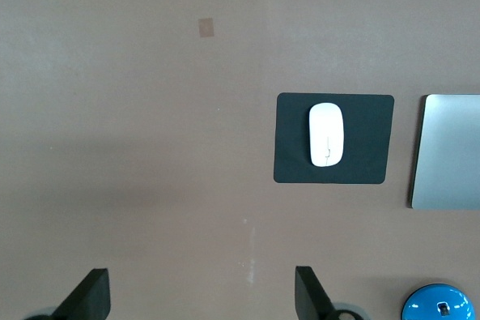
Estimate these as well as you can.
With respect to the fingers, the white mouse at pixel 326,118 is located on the right.
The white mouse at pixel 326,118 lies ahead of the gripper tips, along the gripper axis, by 38.3 centimetres.
